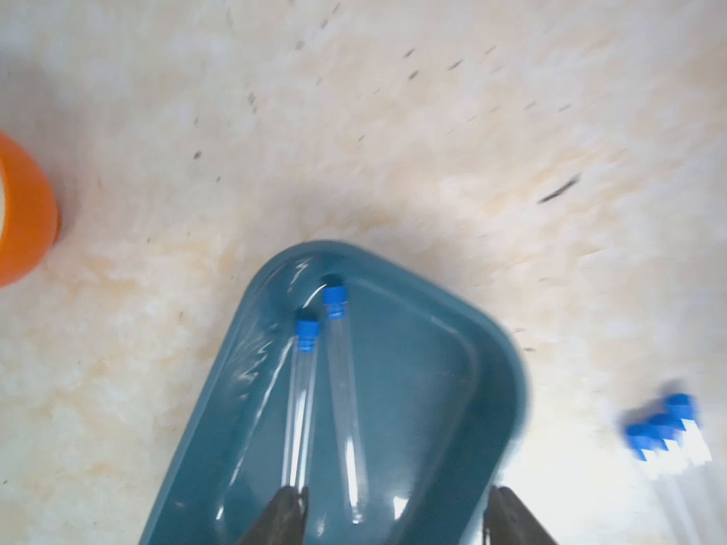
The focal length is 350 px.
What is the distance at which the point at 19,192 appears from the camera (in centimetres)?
21.9

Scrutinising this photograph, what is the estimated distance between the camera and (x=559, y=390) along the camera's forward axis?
224 millimetres

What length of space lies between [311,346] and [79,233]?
18.1 cm

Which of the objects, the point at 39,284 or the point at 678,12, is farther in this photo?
the point at 39,284

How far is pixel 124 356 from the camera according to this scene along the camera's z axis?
0.253 metres

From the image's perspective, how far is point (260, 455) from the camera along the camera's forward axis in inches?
9.10

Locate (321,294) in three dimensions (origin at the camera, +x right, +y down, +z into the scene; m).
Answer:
(-0.028, 0.016, 0.237)

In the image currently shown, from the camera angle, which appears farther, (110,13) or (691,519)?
(110,13)

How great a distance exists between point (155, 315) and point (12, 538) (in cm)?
19.0

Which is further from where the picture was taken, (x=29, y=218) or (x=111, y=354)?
(x=111, y=354)

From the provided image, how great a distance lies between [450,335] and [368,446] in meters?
0.091

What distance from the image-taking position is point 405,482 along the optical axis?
0.753ft

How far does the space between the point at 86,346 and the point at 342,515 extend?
213 mm

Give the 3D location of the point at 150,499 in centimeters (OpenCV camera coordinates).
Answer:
(-15.5, 15.6, 25.1)

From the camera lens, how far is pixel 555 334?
22.5 centimetres

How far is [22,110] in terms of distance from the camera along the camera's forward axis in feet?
0.868

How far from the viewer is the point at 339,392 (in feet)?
0.760
